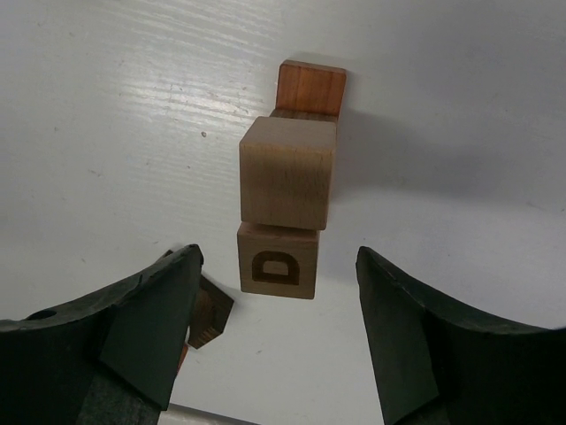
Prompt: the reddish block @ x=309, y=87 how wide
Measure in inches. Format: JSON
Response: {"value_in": 1.2}

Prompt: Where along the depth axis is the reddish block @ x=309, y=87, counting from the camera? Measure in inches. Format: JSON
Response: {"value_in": 6.1}

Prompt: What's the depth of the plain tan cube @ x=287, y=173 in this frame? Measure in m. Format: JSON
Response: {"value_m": 0.111}

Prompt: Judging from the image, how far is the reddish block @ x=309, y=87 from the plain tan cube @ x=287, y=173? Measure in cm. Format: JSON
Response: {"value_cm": 6.2}

